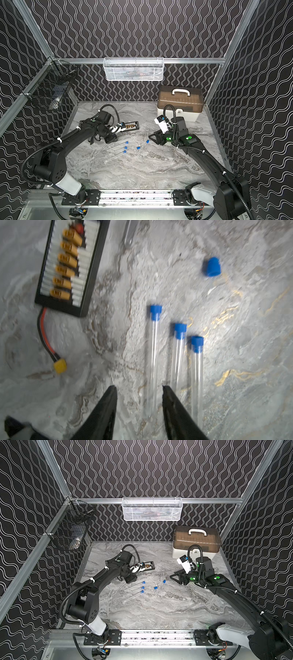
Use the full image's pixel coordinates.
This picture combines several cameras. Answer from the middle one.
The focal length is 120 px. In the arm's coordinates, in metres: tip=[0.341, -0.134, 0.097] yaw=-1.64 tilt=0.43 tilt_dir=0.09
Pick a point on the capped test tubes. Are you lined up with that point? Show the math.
Capped test tubes: at (177, 363)
Going straight down, the gripper lands at: (145, 357)
Gap right in the image: about 0.046 m
Gap up in the image: about -0.006 m
Image right, in the arm's axes = (cos(yaw), sin(yaw)) = (cos(-1.64), sin(-1.64)) = (-0.069, -0.998)
Image up, in the arm's axes = (-sin(yaw), cos(yaw)) = (0.998, -0.069)
Move = gap right * image right + gap up * image up = 0.046 * (-0.069, -0.998) + (-0.006) * (0.998, -0.069) = (-0.009, -0.045) m
Target = tip + move = (0.341, -0.134) + (-0.009, -0.045) = (0.332, -0.179) m
Length of the move = sqrt((-0.009)^2 + (-0.045)^2) = 0.046 m
Lined up (within 0.02 m)? 0.046 >= 0.02, so no
